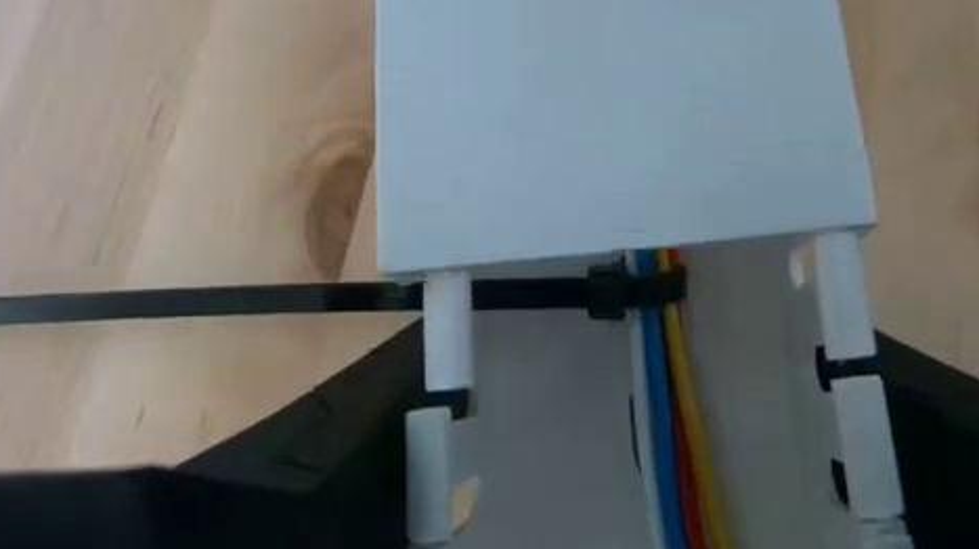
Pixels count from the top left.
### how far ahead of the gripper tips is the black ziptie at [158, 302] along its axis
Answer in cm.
Close to 0.9 centimetres.

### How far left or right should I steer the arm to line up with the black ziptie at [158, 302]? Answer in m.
Estimate: 0.085 metres left.

